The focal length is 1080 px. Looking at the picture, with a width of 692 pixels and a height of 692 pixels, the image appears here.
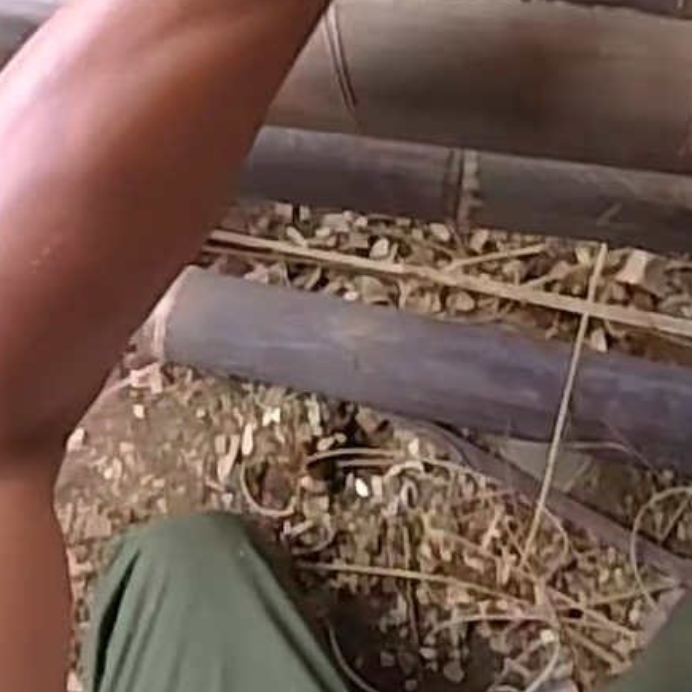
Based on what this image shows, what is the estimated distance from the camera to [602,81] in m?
0.38

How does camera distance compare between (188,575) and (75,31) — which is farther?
(188,575)

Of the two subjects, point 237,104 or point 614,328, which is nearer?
point 237,104

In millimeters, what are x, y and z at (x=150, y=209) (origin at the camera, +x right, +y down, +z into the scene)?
(-55, -39, 318)

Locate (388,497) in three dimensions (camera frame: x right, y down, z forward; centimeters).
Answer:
(3.2, 10.9, 78.3)

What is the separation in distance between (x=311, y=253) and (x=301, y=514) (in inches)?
7.48

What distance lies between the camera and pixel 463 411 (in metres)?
0.74

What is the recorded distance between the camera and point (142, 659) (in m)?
0.67

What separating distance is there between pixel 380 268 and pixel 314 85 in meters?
0.39

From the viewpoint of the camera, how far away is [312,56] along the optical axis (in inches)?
15.61

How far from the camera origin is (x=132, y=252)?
1.044ft

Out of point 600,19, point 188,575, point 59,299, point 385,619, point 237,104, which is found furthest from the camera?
point 385,619

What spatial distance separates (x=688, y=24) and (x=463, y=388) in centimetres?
38.9

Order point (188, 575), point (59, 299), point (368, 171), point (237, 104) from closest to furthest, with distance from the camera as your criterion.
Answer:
point (59, 299) → point (237, 104) → point (368, 171) → point (188, 575)

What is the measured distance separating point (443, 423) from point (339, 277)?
133 mm

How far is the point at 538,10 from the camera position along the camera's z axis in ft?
1.26

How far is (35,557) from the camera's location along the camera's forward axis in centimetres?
28.5

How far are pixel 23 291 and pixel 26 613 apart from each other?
0.262ft

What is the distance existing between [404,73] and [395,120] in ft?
0.06

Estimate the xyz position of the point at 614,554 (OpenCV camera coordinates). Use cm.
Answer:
(18.9, 14.7, 74.2)

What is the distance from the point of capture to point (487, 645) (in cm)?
75.8

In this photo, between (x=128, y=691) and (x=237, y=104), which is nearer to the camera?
(x=237, y=104)

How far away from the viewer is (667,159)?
0.39 meters
